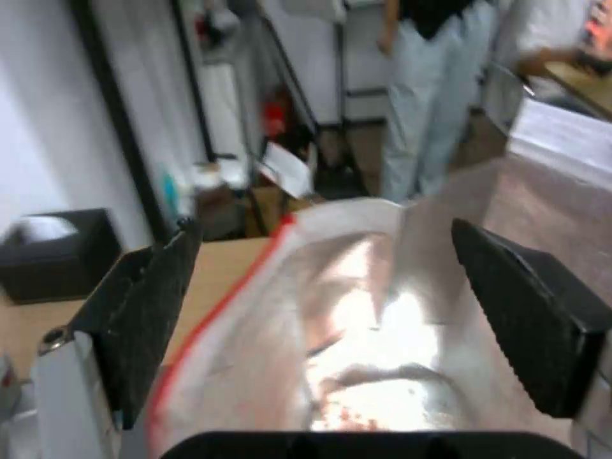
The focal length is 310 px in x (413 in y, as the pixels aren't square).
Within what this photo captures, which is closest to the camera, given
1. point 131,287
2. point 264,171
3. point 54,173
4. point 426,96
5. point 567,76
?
point 131,287

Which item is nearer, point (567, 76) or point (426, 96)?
point (567, 76)

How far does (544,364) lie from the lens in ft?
0.272

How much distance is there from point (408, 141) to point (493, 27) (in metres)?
0.521

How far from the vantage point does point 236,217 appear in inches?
41.28

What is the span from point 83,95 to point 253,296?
0.752 metres

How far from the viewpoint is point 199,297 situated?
0.628 meters

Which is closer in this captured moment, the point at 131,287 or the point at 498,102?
the point at 131,287

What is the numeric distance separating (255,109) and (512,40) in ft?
5.020

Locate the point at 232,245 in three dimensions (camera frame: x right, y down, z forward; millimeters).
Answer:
(-176, 26, 723)

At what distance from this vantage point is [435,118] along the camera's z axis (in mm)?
1643

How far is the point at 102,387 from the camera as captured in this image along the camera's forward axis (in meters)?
0.074

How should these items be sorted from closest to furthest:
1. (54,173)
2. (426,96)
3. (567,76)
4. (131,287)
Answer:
(131,287) < (54,173) < (567,76) < (426,96)

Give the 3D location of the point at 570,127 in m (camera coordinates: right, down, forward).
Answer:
(0.205, -0.061, 0.240)

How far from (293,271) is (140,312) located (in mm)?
200

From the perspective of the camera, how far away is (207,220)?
1021mm

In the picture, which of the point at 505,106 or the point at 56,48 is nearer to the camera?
the point at 56,48

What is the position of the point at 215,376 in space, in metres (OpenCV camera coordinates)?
(-0.064, 0.076, 0.215)

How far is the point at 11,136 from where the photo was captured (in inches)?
24.13

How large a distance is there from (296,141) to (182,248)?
2.416m

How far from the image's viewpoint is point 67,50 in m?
0.688

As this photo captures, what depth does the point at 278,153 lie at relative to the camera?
187.7 centimetres

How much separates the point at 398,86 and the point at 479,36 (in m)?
0.382
